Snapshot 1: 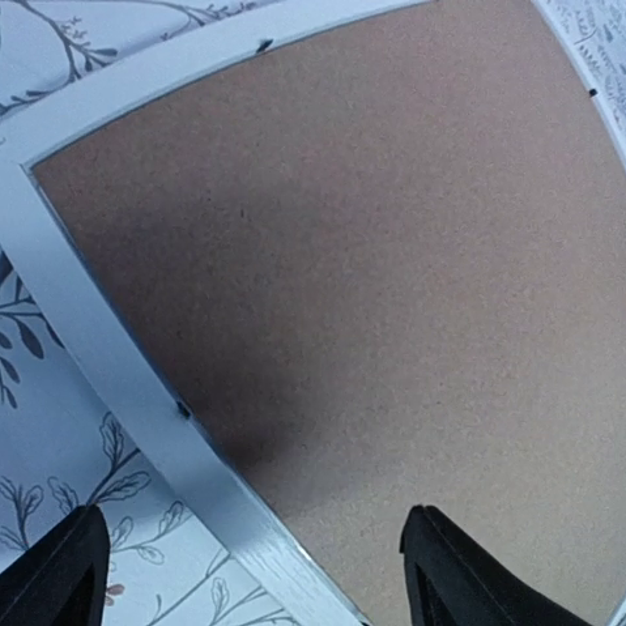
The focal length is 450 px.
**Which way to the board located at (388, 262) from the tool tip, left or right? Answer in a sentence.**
Pretty sure it's right.

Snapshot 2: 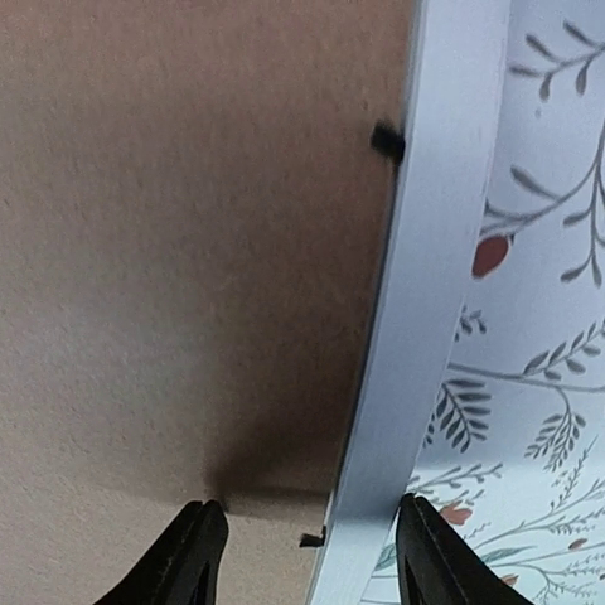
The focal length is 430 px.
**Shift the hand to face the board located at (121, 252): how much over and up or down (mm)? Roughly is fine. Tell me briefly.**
36 mm to the left and 62 mm up.

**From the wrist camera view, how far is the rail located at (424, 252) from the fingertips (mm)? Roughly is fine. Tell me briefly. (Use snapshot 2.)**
roughly 67 mm

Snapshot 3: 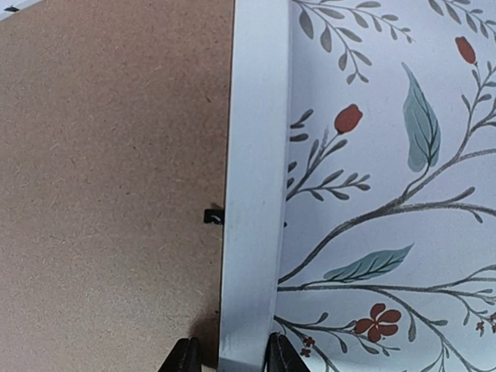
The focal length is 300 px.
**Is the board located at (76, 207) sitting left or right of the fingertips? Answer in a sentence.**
Pretty sure it's left.

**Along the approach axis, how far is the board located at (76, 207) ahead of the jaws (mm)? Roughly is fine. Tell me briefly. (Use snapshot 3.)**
Around 26 mm to go.

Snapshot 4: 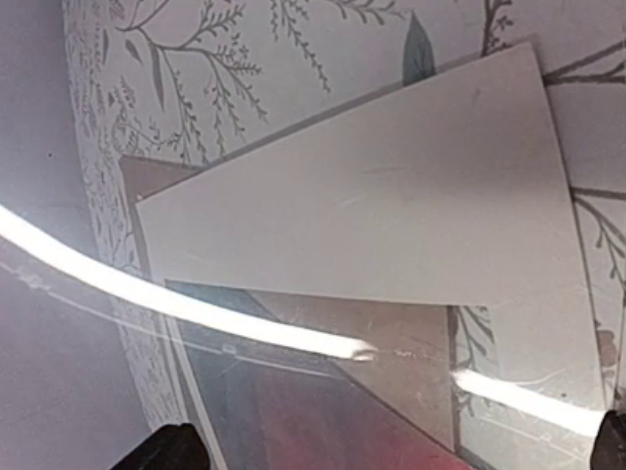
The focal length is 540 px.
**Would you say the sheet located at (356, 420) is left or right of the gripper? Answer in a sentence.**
That's left.

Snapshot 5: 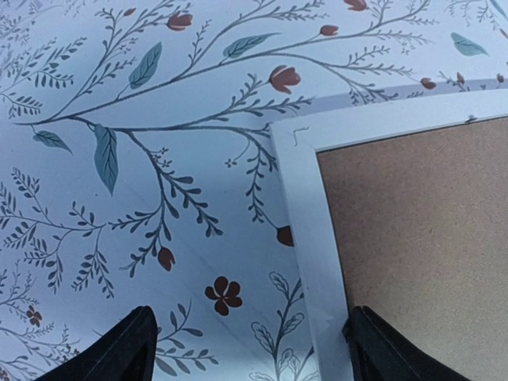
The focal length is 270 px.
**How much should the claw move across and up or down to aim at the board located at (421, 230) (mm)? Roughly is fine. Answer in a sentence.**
That's 72 mm to the right and 28 mm up.

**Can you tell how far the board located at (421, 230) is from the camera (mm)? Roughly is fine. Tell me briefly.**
Depth: 99 mm.

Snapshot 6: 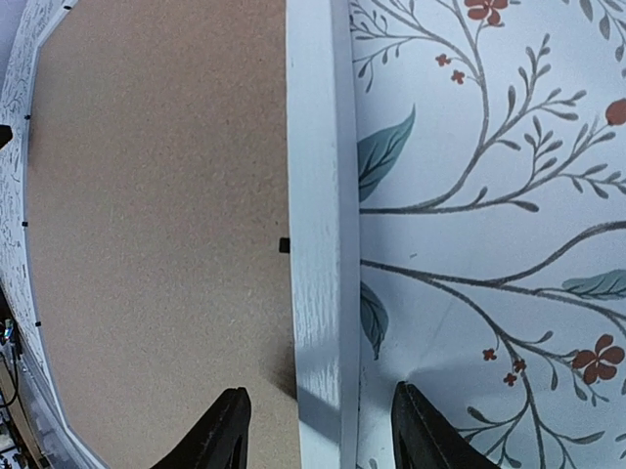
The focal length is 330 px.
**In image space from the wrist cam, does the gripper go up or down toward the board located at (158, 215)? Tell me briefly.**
Direction: up.

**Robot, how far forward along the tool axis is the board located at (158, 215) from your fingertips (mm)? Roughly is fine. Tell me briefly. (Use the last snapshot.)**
Around 59 mm forward.

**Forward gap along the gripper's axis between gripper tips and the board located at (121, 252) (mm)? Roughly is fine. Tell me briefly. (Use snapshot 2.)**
Approximately 13 mm.

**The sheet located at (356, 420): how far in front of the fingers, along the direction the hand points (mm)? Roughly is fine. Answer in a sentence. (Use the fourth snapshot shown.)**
That'd be 56 mm.

